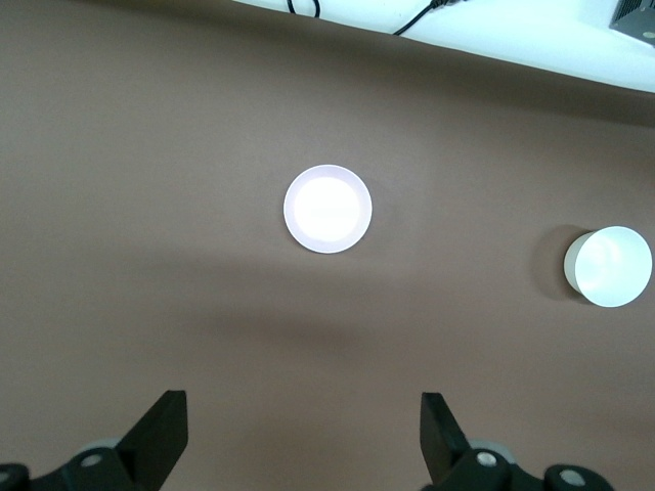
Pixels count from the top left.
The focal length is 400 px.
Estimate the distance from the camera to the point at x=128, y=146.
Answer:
54.8 centimeters
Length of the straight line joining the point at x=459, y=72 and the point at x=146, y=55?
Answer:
43.6 centimeters
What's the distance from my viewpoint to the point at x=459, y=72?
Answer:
56.5 centimeters
